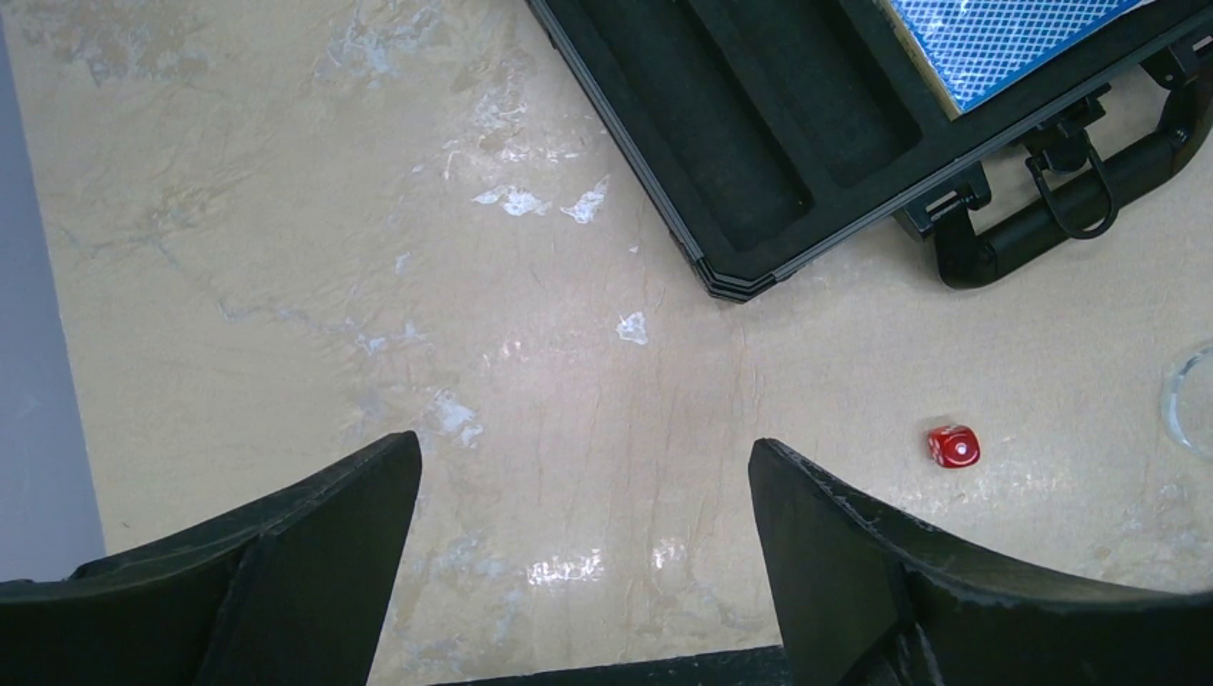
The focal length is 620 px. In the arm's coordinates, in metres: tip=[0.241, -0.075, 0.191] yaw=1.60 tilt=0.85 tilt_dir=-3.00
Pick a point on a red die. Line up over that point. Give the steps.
Red die: pixel (953, 439)
Going straight down, the gripper lands at: (641, 393)
Offset right in the picture ≈ 0.154 m
Offset up in the picture ≈ -0.018 m
Picture right, in the arm's axes = (cos(yaw), sin(yaw)) = (cos(1.60), sin(1.60)) = (-0.029, 1.000)
Picture up, in the arm's axes = (-sin(yaw), cos(yaw)) = (-1.000, -0.029)
Move = offset right · picture right + offset up · picture up = 0.154 · (-0.029, 1.000) + (-0.018) · (-1.000, -0.029) = (0.014, 0.155) m
Goal = tip + move = (0.241, -0.075) + (0.014, 0.155) = (0.255, 0.080) m
Length of the move = √(0.014² + 0.155²) = 0.156 m
Already lined up (within 0.02 m)? 0.156 ≥ 0.02, so no
